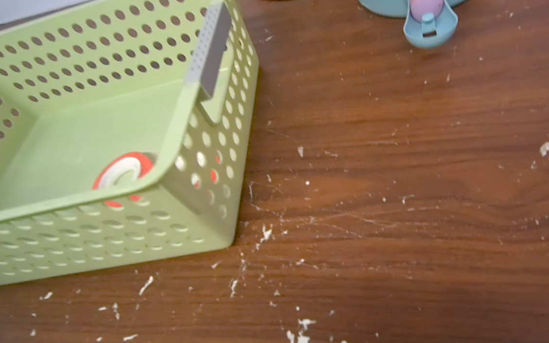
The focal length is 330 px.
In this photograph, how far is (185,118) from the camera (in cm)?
18.7

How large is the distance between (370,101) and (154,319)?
22.1 centimetres

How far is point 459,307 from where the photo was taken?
0.16 metres

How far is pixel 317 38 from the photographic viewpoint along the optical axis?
0.35m

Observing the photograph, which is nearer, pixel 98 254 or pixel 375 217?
pixel 375 217

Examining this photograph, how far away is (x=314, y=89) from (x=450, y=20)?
0.12m

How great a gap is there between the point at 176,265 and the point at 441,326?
18.0 centimetres

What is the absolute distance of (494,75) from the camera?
0.773ft

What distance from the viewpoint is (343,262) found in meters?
0.20

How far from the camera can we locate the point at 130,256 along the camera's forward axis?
238 millimetres

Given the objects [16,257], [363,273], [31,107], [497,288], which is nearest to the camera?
[497,288]

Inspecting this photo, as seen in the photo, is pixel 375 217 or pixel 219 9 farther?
pixel 219 9

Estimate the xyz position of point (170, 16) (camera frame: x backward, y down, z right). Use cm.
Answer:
(-32.6, -13.0, -9.1)

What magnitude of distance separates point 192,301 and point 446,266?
0.16 metres

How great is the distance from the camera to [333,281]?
19.3 centimetres

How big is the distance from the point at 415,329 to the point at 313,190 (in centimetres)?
11.1

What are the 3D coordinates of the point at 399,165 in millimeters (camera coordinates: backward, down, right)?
(-221, -4, 90)

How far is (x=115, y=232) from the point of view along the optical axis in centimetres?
20.8

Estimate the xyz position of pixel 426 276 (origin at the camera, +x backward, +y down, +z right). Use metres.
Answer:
(-0.173, 0.056, 0.087)

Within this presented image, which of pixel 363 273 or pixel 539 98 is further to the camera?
pixel 539 98

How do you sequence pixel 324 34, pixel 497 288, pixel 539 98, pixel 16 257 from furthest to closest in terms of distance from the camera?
pixel 324 34 > pixel 16 257 > pixel 539 98 > pixel 497 288

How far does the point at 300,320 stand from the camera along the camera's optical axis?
18.8 cm

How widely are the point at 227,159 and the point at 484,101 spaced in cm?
19.2
